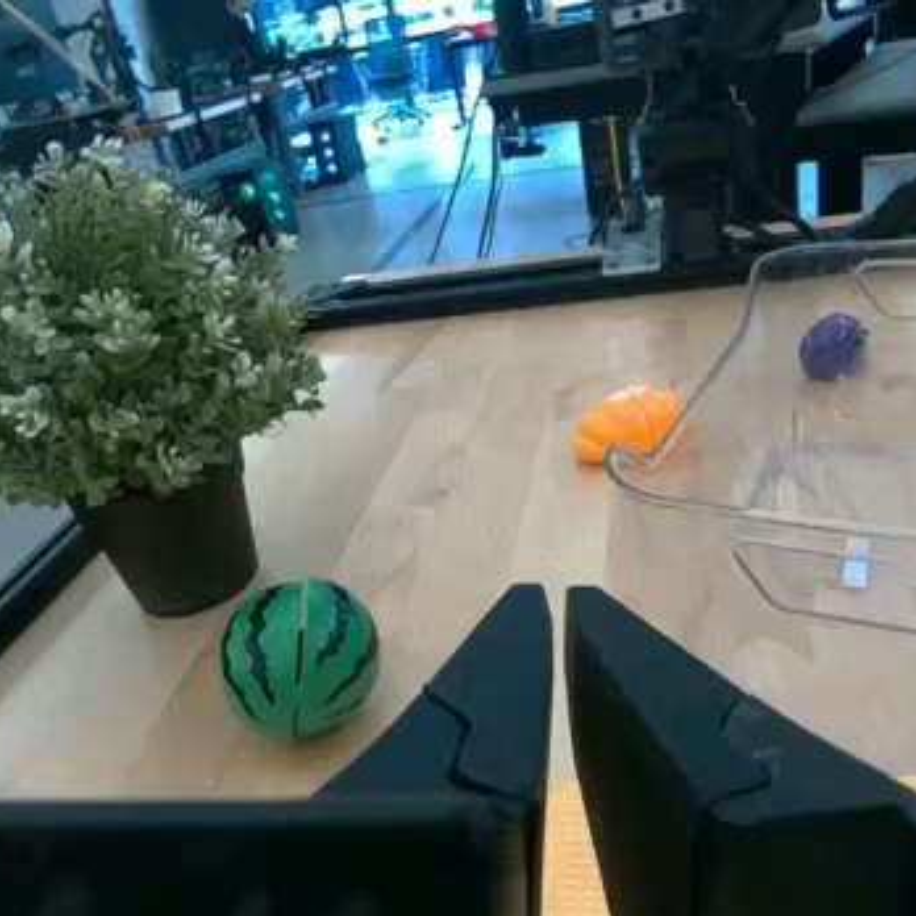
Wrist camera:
Sliding the bushy potted plant located at (88, 351) toward the round green toy watermelon located at (298, 661)? Push it left or right, as the camera sees it?
right
Moving a pointer leftward across the image, is the round green toy watermelon located at (298, 661) reached after the bushy potted plant located at (88, 351)?
no
